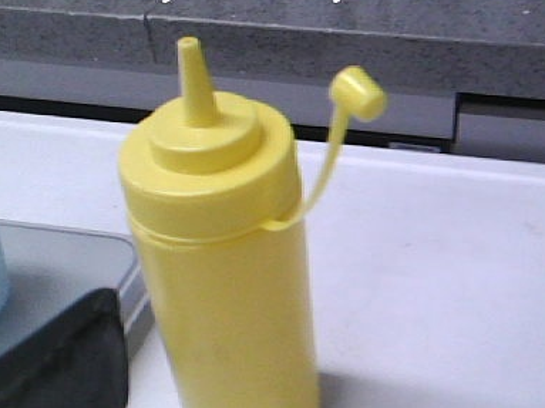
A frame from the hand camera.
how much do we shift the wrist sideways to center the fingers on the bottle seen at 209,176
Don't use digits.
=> five centimetres left
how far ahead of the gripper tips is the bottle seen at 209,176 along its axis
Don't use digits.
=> eleven centimetres
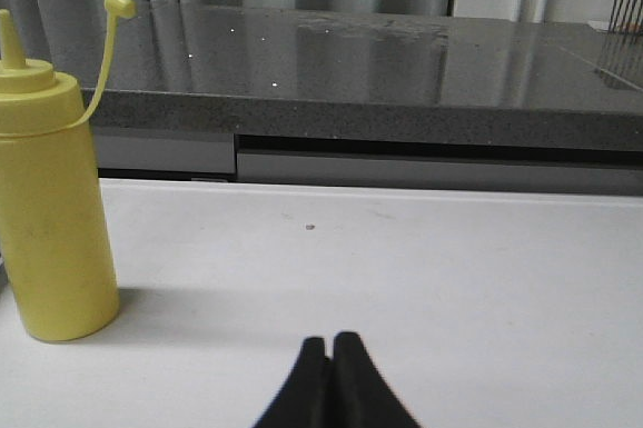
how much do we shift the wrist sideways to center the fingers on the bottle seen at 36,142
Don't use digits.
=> sixteen centimetres left
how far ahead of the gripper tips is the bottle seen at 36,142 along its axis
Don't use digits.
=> nineteen centimetres
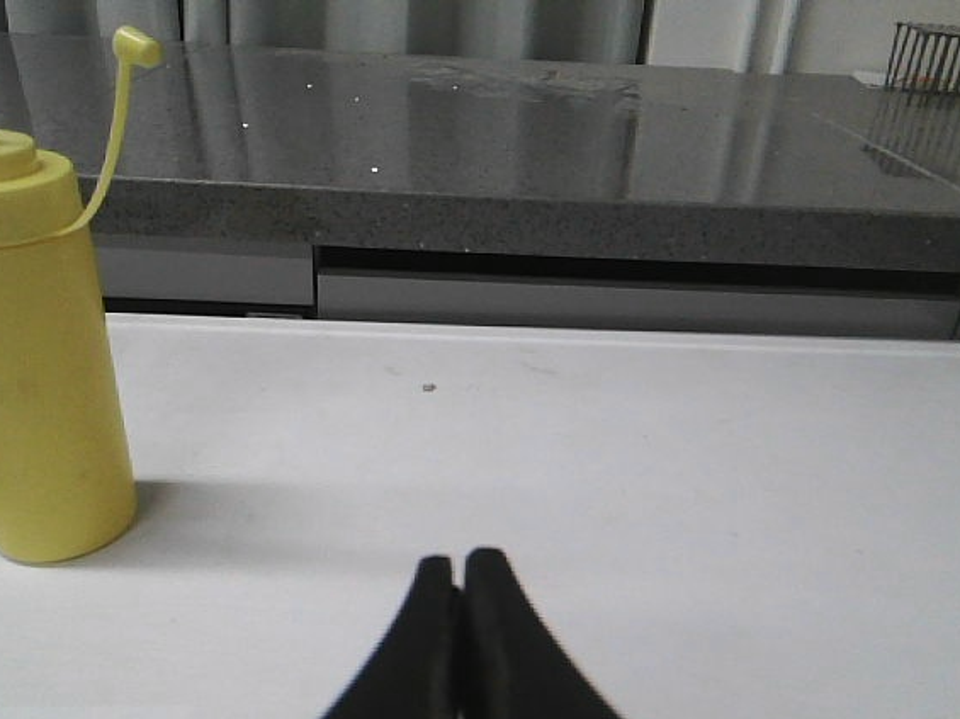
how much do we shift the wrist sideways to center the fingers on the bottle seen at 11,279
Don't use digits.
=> sixteen centimetres left
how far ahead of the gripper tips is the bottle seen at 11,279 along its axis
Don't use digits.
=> nineteen centimetres
